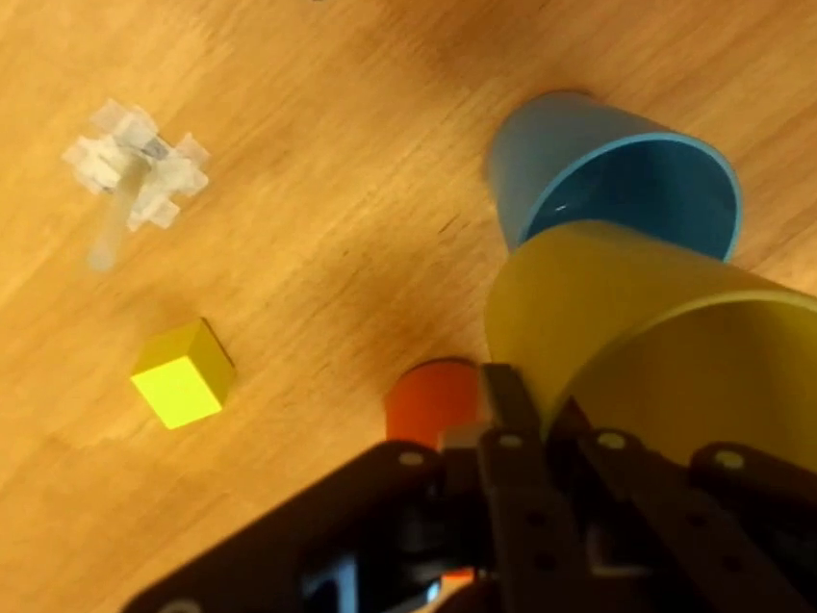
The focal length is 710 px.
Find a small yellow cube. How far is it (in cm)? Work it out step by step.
Location: (181, 371)
Opposite edges: (159, 335), (208, 415)
Span in the image = sqrt((208 - 159)^2 + (415 - 335)^2) = 94 px
True span: about 4.3 cm
Distance from the camera = focal length * true span / span in the image = 710 * 4.3 / 94 = 32.5 cm
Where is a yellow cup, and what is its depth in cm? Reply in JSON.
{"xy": [699, 357], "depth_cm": 19.8}
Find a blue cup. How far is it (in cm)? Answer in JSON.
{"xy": [618, 189], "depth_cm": 29.2}
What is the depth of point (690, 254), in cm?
16.3
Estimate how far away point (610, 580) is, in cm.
9.2
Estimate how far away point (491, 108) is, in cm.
28.9
